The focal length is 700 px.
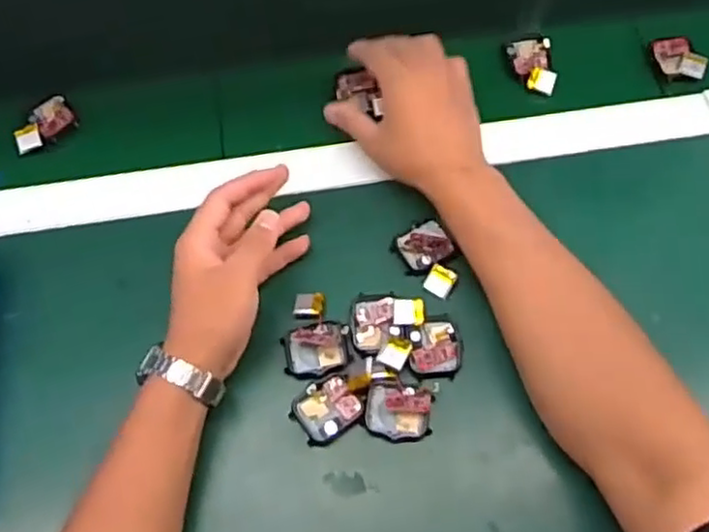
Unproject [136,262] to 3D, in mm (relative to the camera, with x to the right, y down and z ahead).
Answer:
(-170, -3, 547)

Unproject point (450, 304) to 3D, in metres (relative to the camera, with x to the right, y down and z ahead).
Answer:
(0.070, 0.028, 0.505)

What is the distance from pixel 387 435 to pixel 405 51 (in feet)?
0.93

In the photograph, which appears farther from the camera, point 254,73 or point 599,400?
point 254,73

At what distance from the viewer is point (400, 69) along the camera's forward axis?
1.669ft

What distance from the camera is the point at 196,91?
587 mm

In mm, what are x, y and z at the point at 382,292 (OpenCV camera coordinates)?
(21, 20, 512)

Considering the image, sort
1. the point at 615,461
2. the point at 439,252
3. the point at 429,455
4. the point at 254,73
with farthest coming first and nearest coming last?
the point at 254,73 > the point at 439,252 > the point at 429,455 > the point at 615,461

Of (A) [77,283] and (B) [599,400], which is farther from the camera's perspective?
(A) [77,283]

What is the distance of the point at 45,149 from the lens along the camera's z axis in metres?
0.58

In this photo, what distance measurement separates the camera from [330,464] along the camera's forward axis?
1.530 feet

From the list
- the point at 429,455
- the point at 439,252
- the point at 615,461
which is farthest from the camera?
the point at 439,252

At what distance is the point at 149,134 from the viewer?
0.59 meters

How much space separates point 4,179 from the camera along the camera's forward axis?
57.2 cm

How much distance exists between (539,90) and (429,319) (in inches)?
8.88

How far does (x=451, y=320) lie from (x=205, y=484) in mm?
201

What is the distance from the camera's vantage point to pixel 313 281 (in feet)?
1.69

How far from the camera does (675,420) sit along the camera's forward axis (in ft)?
1.26

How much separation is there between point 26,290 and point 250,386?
0.18 m

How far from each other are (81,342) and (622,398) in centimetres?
38.4

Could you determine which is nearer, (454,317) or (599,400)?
(599,400)

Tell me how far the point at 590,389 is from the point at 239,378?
0.23 metres

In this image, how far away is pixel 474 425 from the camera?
18.60 inches
